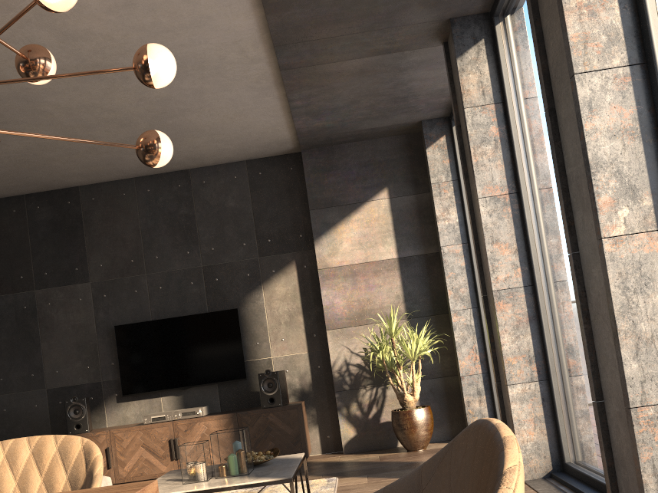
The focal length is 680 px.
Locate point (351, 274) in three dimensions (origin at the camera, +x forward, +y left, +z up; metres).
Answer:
(6.62, -0.22, -0.28)

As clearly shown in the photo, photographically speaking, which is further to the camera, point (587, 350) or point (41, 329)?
point (41, 329)

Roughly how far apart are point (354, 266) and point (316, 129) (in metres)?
1.35

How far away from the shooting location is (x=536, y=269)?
4.26 m

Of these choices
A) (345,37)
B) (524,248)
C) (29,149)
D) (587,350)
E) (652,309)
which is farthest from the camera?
(29,149)

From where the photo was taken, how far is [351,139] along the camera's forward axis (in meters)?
6.75

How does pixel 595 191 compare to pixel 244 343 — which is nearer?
pixel 595 191

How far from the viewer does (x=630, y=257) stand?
2.41m

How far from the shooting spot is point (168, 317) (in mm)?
6818

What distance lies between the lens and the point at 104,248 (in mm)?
6960

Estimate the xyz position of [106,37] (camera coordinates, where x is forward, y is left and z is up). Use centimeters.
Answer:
(429, 137, 127)

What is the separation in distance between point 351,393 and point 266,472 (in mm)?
2704

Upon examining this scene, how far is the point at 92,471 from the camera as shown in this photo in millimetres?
1284

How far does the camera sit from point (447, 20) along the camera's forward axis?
463cm

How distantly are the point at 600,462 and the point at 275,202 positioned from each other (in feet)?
14.0

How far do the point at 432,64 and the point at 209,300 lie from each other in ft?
10.3

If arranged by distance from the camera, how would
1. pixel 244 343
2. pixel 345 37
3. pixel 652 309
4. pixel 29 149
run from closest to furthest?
pixel 652 309 < pixel 345 37 < pixel 29 149 < pixel 244 343

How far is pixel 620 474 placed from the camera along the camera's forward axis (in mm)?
2562

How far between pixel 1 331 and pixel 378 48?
4766 mm

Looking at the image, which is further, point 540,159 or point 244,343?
point 244,343

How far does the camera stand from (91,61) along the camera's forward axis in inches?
179

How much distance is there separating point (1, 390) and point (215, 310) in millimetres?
2350

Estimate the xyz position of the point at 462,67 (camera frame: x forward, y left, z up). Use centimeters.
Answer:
(455, -87, 115)
